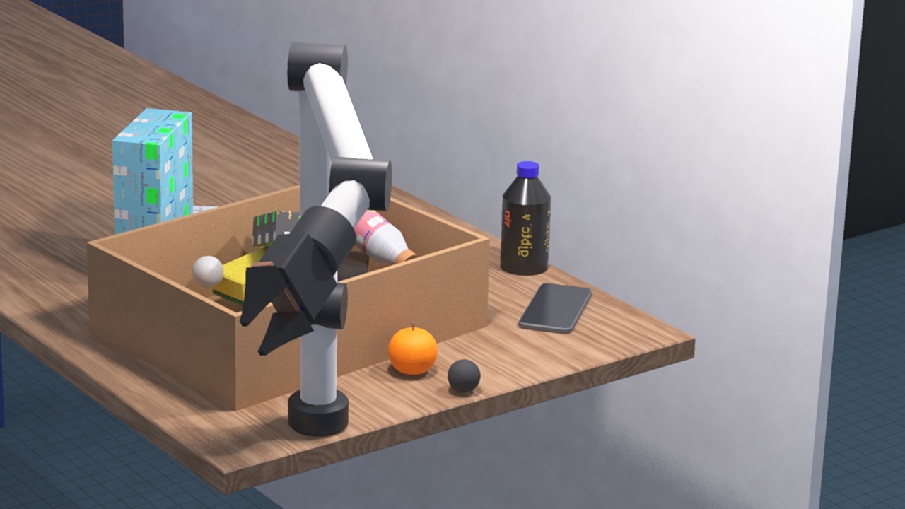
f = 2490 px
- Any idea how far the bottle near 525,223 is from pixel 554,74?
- Just about 0.41 m.
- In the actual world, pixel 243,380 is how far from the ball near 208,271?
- Roughly 0.23 m in a straight line.
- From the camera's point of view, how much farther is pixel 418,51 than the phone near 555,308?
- About 0.71 m.
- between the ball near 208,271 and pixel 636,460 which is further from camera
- Pixel 636,460 is the farther one.
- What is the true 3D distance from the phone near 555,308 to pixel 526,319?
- It's about 0.05 m.
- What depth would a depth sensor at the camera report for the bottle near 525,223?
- It's 3.30 m away.
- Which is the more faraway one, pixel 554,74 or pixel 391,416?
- Pixel 554,74 lies farther out.
